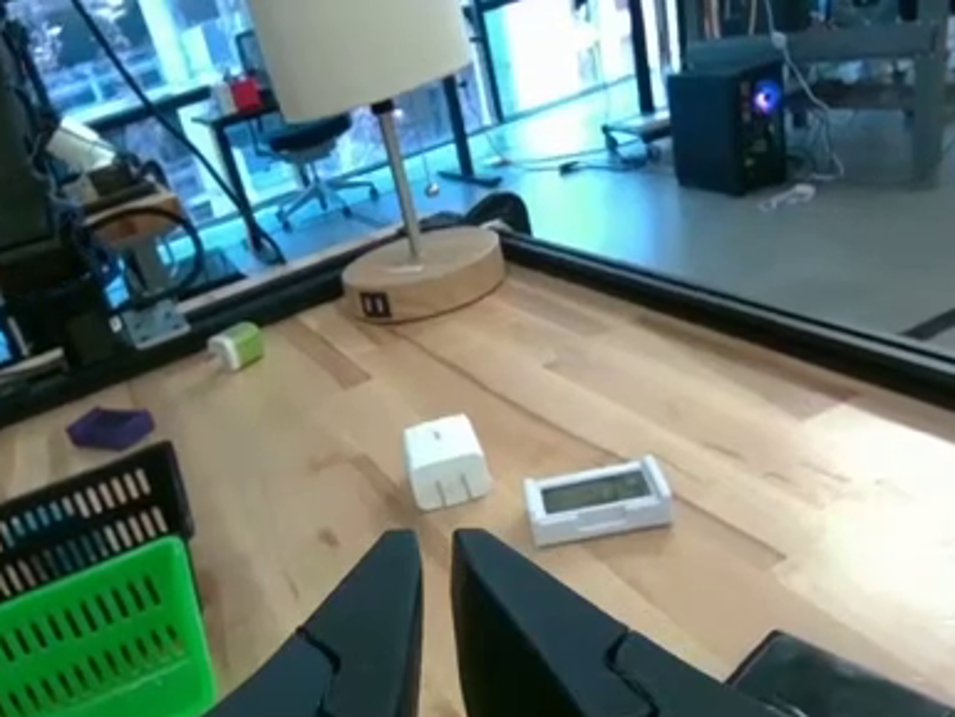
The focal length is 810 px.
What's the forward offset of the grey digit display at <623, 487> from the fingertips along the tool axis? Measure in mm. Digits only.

238

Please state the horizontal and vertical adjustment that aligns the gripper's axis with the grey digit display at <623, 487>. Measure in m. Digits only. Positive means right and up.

0.101, -0.094

